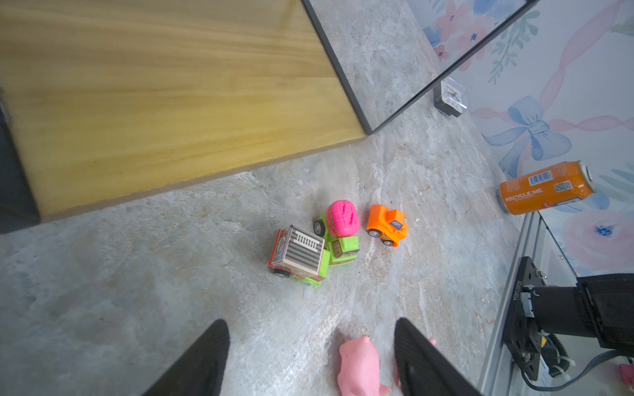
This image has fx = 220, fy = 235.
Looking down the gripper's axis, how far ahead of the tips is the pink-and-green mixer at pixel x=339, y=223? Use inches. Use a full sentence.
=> The fingertips would come level with the pink-and-green mixer at pixel x=339, y=223 after a forward move of 3.8 inches.
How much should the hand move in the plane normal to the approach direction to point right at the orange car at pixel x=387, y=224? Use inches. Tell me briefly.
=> The gripper should go 3.1 inches right and 1.3 inches down.
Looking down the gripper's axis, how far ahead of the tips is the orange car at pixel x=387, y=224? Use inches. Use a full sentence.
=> The fingertips would come level with the orange car at pixel x=387, y=224 after a forward move of 5.1 inches.
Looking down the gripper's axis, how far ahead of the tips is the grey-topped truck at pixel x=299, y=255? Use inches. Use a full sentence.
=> The fingertips would come level with the grey-topped truck at pixel x=299, y=255 after a forward move of 2.3 inches.
